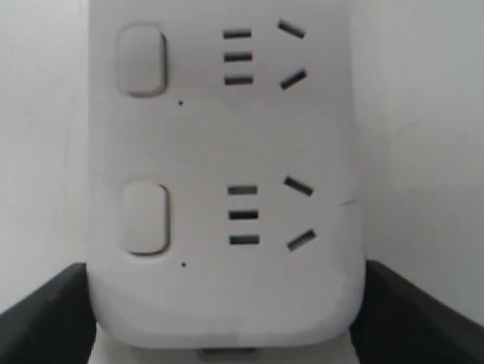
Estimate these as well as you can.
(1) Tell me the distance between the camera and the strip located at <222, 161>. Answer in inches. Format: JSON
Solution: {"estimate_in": 4.2}
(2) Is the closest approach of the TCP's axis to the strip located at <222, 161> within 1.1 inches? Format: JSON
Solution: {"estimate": false}
